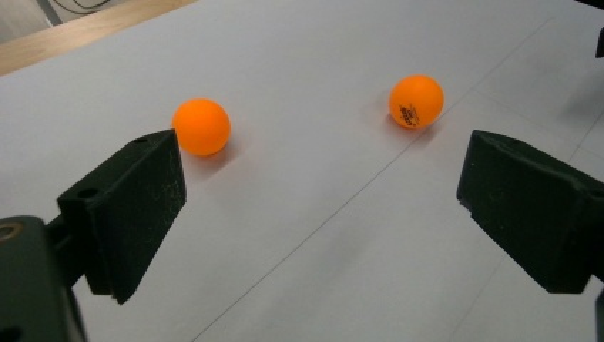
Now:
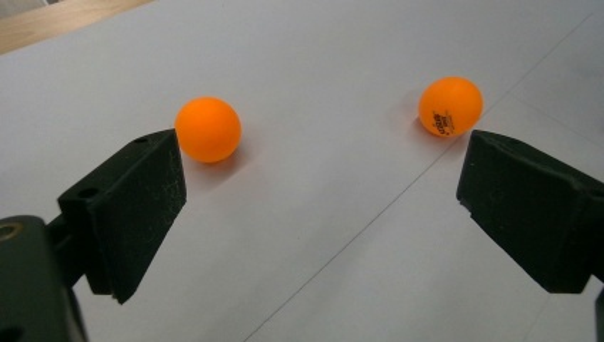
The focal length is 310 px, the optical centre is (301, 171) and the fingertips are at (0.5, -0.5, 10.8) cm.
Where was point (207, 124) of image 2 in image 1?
[201, 122]
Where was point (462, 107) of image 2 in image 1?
[425, 101]
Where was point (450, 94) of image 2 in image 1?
[415, 90]
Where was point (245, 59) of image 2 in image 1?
[236, 66]
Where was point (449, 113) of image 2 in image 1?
[413, 106]
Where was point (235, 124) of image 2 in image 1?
[225, 122]
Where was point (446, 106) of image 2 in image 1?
[411, 100]
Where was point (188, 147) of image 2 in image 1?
[184, 142]
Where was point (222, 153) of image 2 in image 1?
[214, 147]
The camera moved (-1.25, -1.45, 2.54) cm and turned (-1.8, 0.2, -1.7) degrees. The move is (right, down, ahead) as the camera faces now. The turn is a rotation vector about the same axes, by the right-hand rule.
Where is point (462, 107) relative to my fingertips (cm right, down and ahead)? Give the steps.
In image 1: (425, 101)
Lens distortion: small
Corrected for the turn = (425, 101) rotated by (1.8, -0.2, 1.7) degrees = (427, 95)
Disparity in x = 427 - 462 = -35 px
Pixels from centre = 427 - 301 = 126 px
Depth = (focal length * move right - pixels from centre * move ahead) / disparity = (310 * (-1.25) - 126 * 2.54) / (-35) = (-387.5 - 320.04) / (-35) = -707.54 / (-35) = 20.2 cm
Right of the camera = (x - centre x) * depth / focal length = (462 - 301) * 20.2 / 310 = 10.5 cm
Down from the camera = (y - centre y) * depth / focal length = (107 - 171) * 20.2 / 310 = -4.2 cm
Offset = (right, down, depth) - fingertips = (10.5, -4.2, 20.2) - (0.5, -0.5, 10.8) = (10.0, -3.7, 9.4) cm
Would the fingertips close on that exact spot? no
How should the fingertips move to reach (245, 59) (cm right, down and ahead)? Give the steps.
In image 1: (236, 66)
Lens distortion: small
Corrected for the turn = (236, 66) rotated by (1.8, -0.2, 1.7) degrees = (237, 53)
Disparity in x = 237 - 245 = -8 px, too small to triangulate
Estimated depth ≈ 26.1 cm
Right of the camera = (x - centre x) * depth / focal length = (245 - 301) * 26.1 / 310 = -4.7 cm
Down from the camera = (y - centre y) * depth / focal length = (59 - 171) * 26.1 / 310 = -9.4 cm
Offset = (right, down, depth) - fingertips = (-4.7, -9.4, 26.1) - (0.5, -0.5, 10.8) = (-5.2, -8.9, 15.3) cm
Would the fingertips close on that exact spot? no
